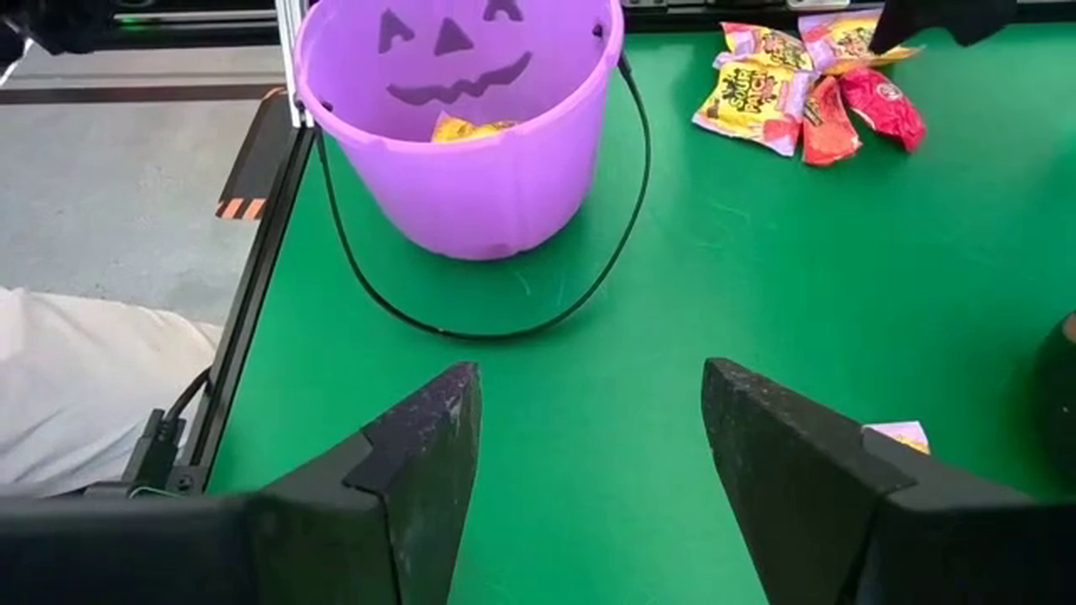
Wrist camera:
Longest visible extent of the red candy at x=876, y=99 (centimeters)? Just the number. 7.5
